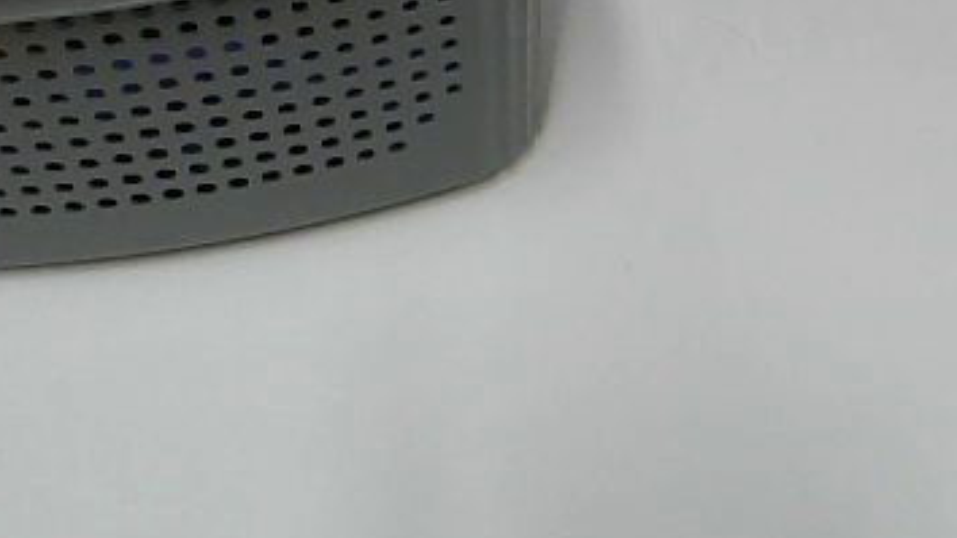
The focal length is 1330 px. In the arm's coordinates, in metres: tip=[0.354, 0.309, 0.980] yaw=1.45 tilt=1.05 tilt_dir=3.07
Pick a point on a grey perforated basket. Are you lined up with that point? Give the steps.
Grey perforated basket: at (201, 82)
Spot straight below the gripper: below the image
Gap right in the image ≈ -0.086 m
Gap up in the image ≈ 0.193 m
Image right, in the arm's axes = (cos(yaw), sin(yaw)) = (cos(1.45), sin(1.45)) = (0.121, 0.993)
Image up, in the arm's axes = (-sin(yaw), cos(yaw)) = (-0.993, 0.121)
Move = gap right × image right + gap up × image up = -0.086 × (0.121, 0.993) + 0.193 × (-0.993, 0.121) = (-0.202, -0.062) m
Goal = tip + move = (0.354, 0.309) + (-0.202, -0.062) = (0.152, 0.247) m
Length of the move = √((-0.202)² + (-0.062)²) = 0.211 m
Lined up (within 0.02 m)? 0.211 ≥ 0.02, so no
